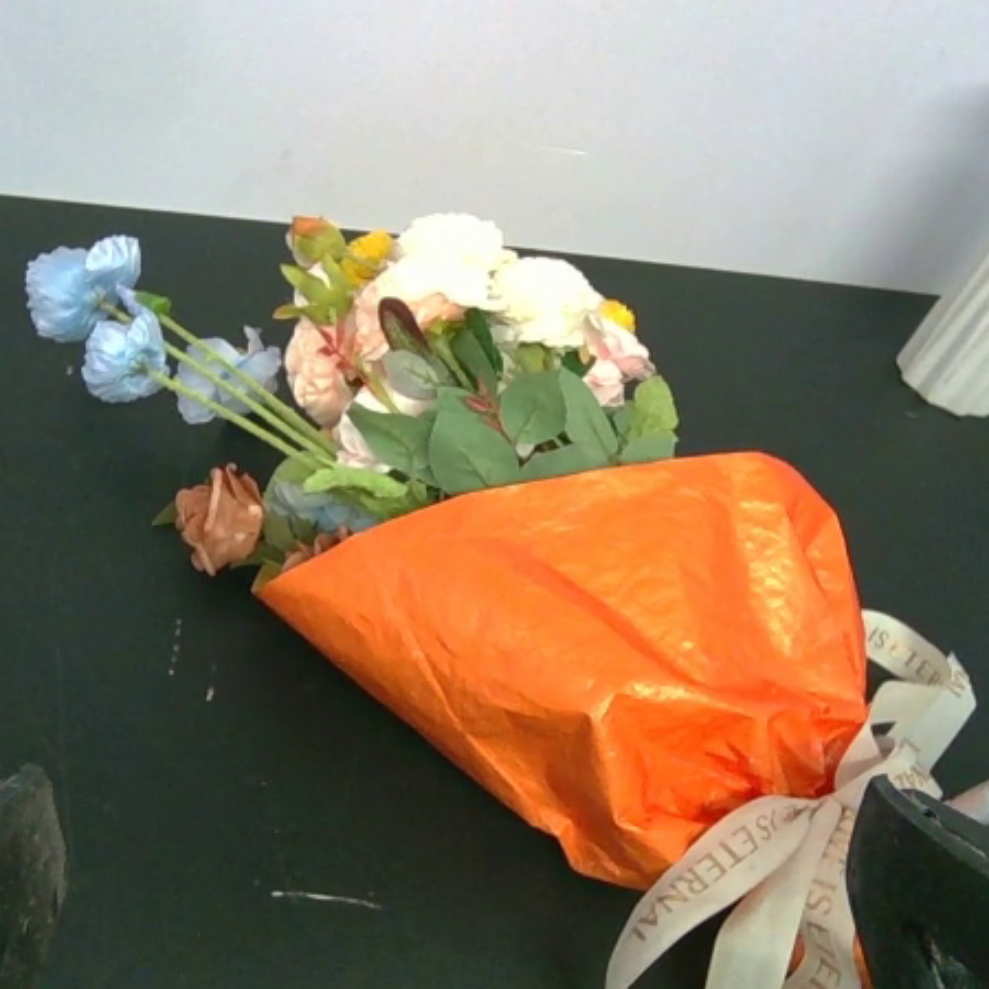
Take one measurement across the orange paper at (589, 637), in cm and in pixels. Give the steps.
Physical span ≈ 14.9 cm
Edges: (512, 489), (694, 838)
Span in pixels = √((694 − 512)² + (838 − 489)²) = 394 px
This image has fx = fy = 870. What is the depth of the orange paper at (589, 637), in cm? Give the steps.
Distance = focal length × physical span / span in pixels = 870 × 14.9 / 394 = 32.9 cm
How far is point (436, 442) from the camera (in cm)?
36.3
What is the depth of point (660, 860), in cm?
31.2
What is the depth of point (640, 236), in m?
0.688
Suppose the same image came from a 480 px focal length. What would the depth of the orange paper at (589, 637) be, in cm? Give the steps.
Distance = focal length × physical span / span in pixels = 480 × 14.9 / 394 = 18.2 cm
